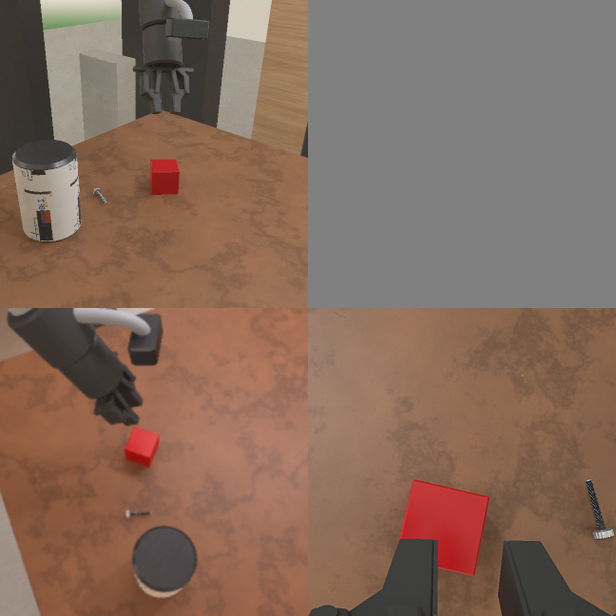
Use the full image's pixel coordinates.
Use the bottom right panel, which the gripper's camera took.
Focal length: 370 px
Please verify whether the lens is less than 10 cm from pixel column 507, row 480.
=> No.
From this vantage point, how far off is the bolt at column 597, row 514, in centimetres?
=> 22.9 cm from the camera.
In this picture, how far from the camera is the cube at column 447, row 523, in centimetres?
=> About 18.1 cm from the camera.
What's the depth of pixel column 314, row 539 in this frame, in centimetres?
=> Looks like 20.7 cm.
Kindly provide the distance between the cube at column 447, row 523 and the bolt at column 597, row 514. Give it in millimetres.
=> Roughly 102 mm in a straight line.
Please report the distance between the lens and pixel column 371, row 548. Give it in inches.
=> The camera is 8.3 in from pixel column 371, row 548.
